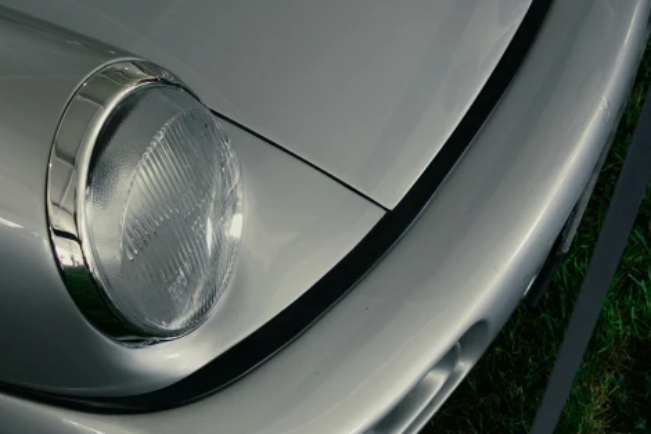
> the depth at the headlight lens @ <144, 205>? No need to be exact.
approx. 1.3 m
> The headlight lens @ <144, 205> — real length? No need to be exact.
approx. 0.2 m
